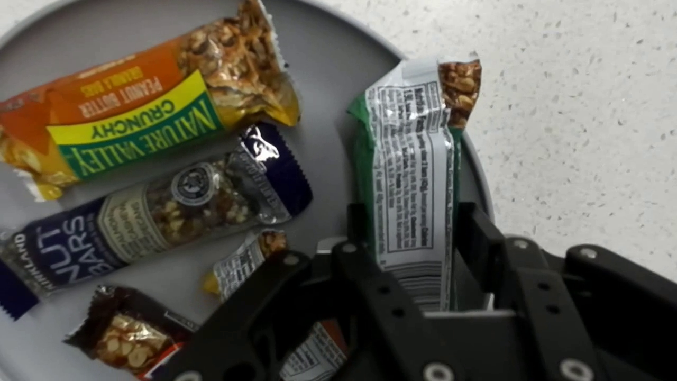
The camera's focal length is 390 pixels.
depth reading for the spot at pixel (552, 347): 7 cm
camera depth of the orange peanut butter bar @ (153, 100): 15 cm
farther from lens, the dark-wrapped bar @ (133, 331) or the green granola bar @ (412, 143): the dark-wrapped bar
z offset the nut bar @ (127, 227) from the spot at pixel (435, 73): 2 cm
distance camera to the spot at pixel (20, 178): 18 cm
